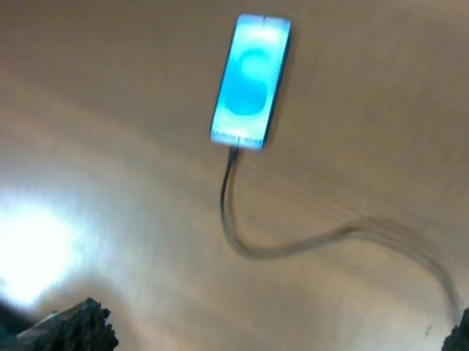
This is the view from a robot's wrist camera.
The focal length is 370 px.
The phone measures 7.6 cm across.
In real life, the phone is about 17.5 cm long.
